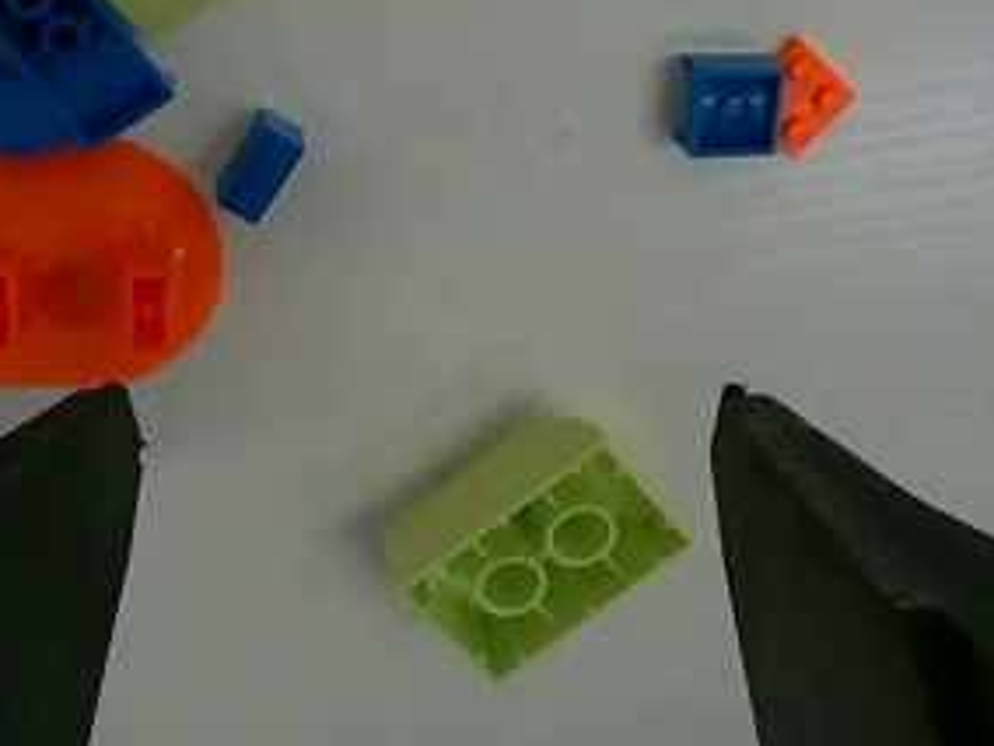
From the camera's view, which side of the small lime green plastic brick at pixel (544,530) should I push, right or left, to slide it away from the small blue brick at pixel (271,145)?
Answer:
Left.
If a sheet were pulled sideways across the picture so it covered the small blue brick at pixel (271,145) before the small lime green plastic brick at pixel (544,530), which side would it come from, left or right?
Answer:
Left.
